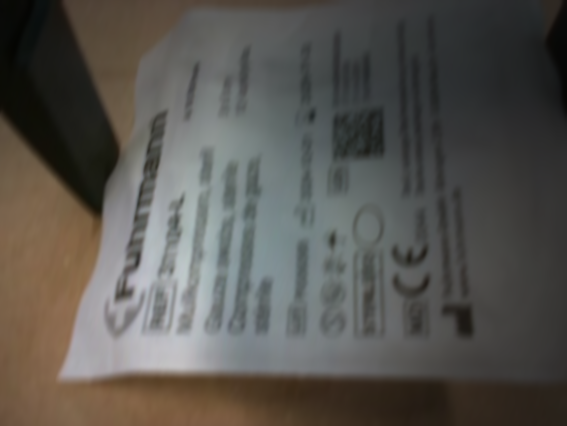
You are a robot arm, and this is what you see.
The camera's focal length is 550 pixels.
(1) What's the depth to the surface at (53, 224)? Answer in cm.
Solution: 10.8 centimeters from the camera.
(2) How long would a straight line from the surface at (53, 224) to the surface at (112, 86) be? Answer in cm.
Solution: Around 3.8 centimeters.
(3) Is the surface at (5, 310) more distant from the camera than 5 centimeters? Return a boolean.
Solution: true
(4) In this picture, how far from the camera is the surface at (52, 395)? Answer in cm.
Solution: It's about 9.2 centimeters away.
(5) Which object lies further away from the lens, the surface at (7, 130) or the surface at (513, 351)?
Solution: It would be the surface at (7, 130).
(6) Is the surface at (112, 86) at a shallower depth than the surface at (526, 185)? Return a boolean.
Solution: false
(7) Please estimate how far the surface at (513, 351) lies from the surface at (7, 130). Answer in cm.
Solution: My estimate is 10.6 centimeters.
